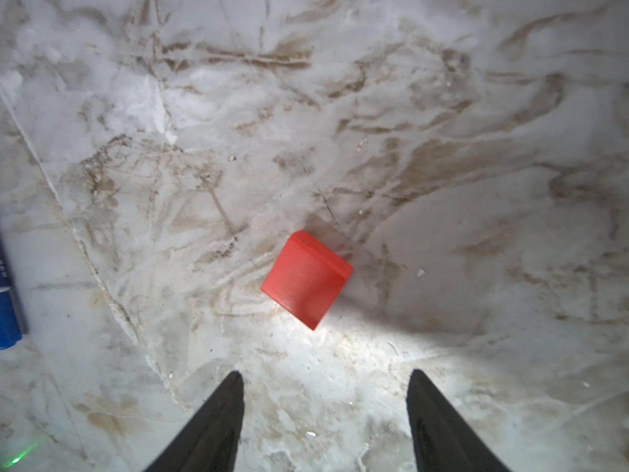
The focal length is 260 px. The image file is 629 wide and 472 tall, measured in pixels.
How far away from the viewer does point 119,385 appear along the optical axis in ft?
0.580

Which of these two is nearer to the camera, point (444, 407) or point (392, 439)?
point (444, 407)

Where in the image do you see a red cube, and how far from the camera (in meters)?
(307, 280), 0.114 meters

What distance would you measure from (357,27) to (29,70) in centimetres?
19.3

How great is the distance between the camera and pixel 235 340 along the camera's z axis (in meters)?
0.147

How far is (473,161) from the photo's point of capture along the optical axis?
0.340 ft

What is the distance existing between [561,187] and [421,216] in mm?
51

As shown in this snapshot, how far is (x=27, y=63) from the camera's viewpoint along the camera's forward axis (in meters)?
0.162

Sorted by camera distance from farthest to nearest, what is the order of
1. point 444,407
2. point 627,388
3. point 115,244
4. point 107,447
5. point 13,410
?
point 13,410 → point 107,447 → point 115,244 → point 627,388 → point 444,407

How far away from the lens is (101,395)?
183mm

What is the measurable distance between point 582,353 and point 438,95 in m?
0.113

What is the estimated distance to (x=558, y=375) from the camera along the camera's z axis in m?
0.105

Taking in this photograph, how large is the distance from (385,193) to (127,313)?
165 mm

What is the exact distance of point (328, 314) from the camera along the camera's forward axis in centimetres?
13.0

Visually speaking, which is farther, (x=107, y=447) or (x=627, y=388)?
(x=107, y=447)

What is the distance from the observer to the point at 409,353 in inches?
4.77

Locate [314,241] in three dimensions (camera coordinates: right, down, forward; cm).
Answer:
(0.0, 0.2, 12.2)

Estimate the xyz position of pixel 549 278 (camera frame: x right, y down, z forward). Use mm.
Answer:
(94, 16, 101)
